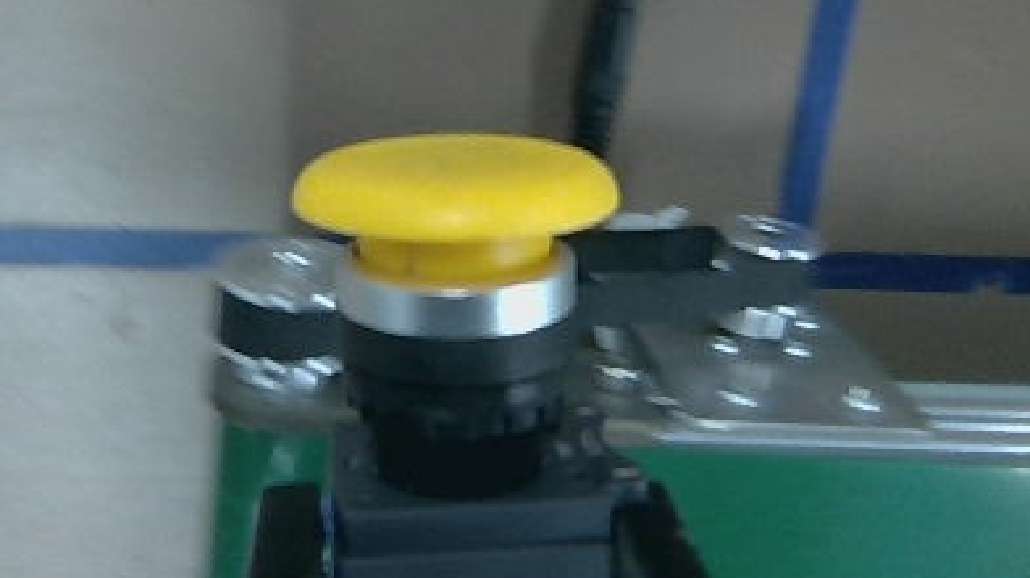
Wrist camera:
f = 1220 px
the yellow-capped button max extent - 4.1 cm.
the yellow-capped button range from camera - 14.6 cm.
